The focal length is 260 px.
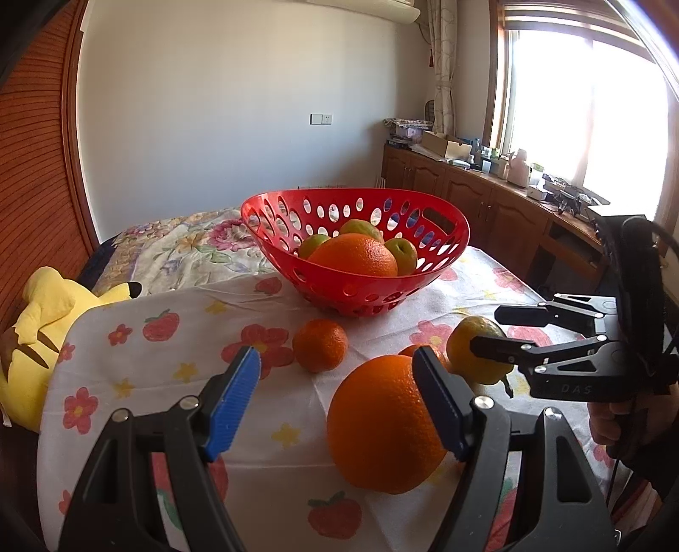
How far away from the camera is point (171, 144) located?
138.3 cm

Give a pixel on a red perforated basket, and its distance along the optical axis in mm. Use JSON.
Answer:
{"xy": [352, 293], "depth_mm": 208}

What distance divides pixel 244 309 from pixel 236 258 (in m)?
0.63

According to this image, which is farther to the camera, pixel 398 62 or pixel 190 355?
pixel 398 62

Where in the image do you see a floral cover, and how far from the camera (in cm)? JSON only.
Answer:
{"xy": [183, 246], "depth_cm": 89.5}

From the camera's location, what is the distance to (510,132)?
1361 millimetres

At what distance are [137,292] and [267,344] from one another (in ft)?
1.90

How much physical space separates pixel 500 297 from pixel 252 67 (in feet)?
6.49

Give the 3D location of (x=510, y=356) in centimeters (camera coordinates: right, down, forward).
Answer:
(11.9, 5.1, 14.4)

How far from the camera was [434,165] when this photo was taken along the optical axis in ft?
5.13

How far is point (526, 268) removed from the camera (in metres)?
1.10

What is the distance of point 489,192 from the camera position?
47.95 inches

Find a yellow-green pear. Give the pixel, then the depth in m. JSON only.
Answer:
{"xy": [471, 361], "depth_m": 0.188}

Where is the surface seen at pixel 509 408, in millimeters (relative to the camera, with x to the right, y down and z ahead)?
(158, 116, 179)

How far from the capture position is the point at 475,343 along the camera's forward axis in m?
0.17

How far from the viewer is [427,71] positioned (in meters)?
1.68

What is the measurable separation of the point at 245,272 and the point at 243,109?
1.42 meters

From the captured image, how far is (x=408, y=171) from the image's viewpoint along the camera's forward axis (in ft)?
6.04

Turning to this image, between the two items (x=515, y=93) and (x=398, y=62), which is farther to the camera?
(x=398, y=62)

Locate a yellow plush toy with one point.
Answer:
(38, 340)

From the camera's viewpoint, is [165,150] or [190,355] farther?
[165,150]
